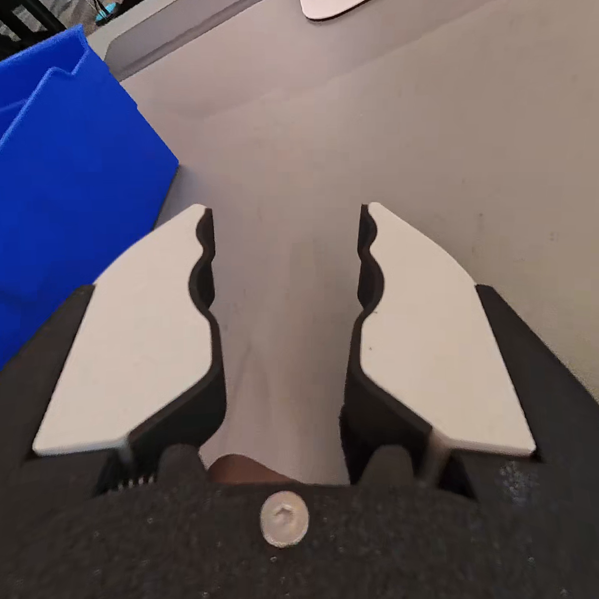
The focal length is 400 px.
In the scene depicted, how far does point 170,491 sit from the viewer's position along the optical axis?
56 millimetres

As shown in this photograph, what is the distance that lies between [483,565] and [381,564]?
0.037ft

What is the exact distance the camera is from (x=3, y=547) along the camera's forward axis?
0.055 m

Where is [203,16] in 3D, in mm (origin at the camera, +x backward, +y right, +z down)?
(-370, -99, -291)

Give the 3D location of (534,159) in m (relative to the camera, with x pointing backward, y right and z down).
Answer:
(-0.168, 0.101, -0.061)

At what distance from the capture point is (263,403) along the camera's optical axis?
18.2 cm

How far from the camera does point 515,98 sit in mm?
182

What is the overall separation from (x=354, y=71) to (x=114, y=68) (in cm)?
32.2

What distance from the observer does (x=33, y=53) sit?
8.62 inches

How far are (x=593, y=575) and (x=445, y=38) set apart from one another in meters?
0.251

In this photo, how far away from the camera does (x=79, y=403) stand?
69 millimetres

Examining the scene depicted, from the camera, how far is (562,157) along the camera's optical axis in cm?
16.3

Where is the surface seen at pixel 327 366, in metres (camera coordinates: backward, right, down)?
(-0.175, 0.011, 0.026)

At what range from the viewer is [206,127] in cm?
28.8

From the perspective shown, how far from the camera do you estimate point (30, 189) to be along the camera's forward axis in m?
0.182
